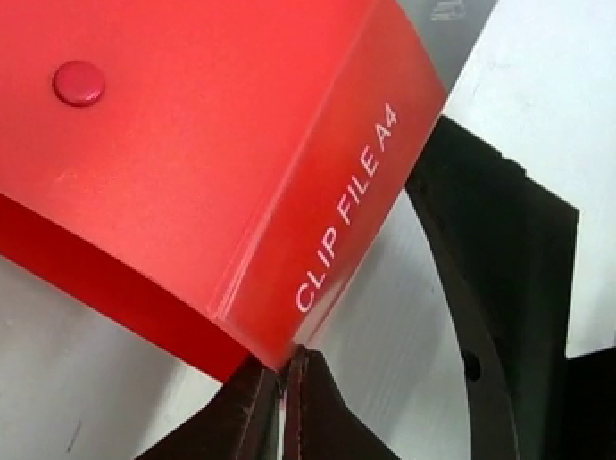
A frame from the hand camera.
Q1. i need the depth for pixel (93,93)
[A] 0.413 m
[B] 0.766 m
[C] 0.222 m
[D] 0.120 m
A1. D

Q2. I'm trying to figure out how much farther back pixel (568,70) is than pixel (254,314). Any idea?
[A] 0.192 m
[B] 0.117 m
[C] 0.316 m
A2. A

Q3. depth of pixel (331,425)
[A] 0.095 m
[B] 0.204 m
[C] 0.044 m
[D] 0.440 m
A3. A

